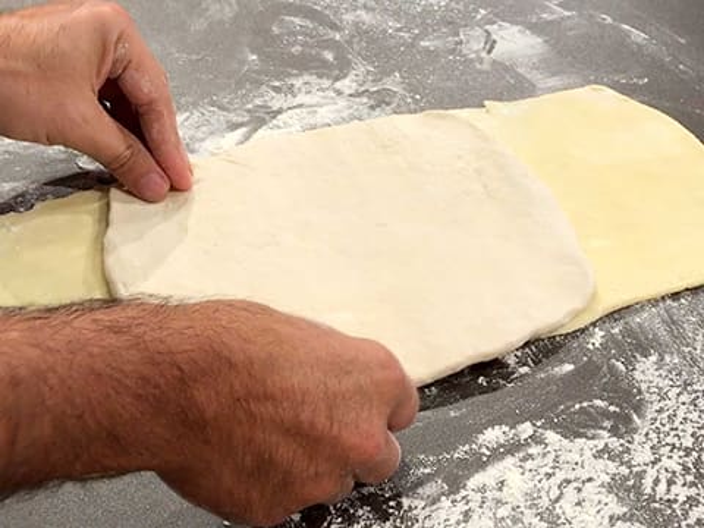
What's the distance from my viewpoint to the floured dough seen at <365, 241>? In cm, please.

73.6

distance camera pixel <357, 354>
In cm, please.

61.7

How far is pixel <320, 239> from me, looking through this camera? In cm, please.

73.4

